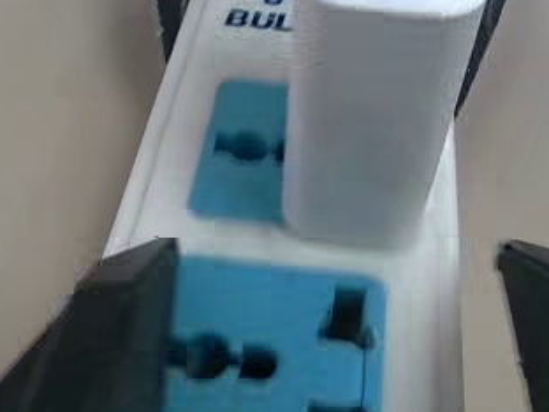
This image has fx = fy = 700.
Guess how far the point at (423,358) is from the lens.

~9.9 centimeters

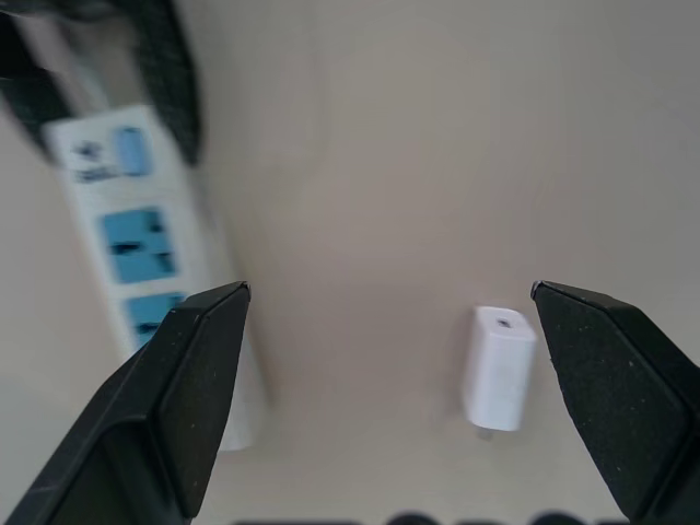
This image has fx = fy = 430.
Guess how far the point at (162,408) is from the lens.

~6.0 centimeters

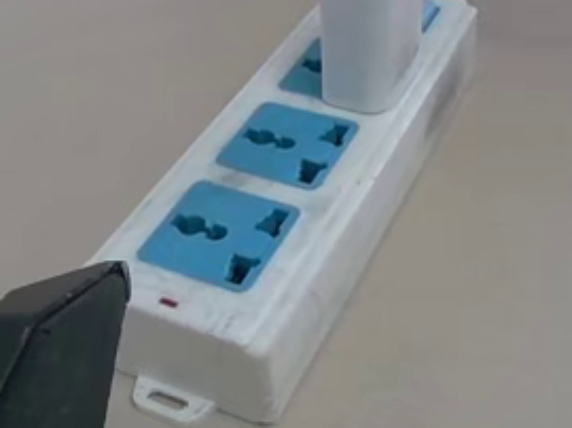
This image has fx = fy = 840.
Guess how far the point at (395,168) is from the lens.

~25.0 centimeters

